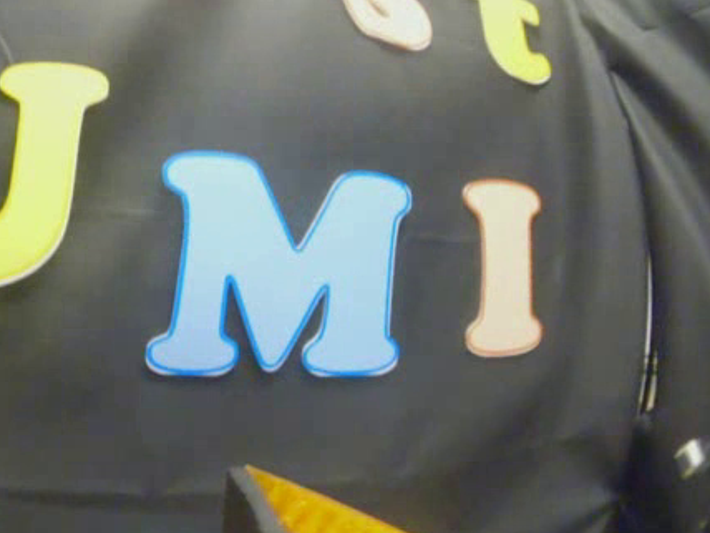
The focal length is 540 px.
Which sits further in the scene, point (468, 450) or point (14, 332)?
point (468, 450)

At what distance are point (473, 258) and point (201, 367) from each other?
0.464 meters

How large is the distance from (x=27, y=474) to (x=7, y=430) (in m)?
0.072

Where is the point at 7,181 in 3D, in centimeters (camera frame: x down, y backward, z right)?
(-11.7, -51.7, -40.1)

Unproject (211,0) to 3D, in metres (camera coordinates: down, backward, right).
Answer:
(-0.435, -0.667, -0.168)

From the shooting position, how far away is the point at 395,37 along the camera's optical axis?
2.704ft

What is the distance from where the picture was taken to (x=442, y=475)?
807mm

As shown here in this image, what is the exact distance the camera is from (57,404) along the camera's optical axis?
0.527 meters

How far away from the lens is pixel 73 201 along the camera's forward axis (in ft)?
1.807

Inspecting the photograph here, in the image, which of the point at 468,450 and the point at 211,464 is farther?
the point at 468,450

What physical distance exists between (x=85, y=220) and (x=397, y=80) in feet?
1.779

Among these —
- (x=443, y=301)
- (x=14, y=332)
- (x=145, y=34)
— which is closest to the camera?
(x=14, y=332)

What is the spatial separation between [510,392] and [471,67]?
619mm

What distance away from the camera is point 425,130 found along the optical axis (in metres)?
0.828

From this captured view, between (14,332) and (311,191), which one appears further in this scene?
(311,191)

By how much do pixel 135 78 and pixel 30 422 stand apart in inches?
20.27

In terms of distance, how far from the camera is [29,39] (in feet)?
1.757

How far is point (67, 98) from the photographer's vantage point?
0.553 m

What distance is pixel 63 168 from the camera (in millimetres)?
543

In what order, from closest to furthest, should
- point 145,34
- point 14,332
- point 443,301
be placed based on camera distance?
1. point 14,332
2. point 145,34
3. point 443,301

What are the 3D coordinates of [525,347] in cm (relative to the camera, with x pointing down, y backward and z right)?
(15.3, -90.1, 31.5)

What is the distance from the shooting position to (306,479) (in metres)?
0.693

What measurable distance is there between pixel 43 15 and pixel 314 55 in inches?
15.53
